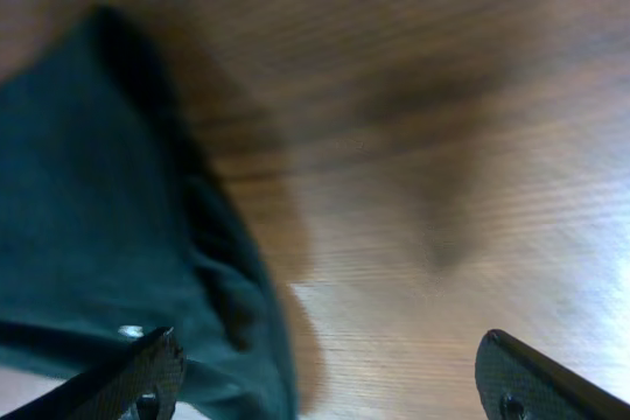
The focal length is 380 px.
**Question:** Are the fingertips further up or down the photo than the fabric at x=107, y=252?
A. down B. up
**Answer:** A

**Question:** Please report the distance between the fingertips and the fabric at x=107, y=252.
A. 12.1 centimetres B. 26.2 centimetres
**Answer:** A

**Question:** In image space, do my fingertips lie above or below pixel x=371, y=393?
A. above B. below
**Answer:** A

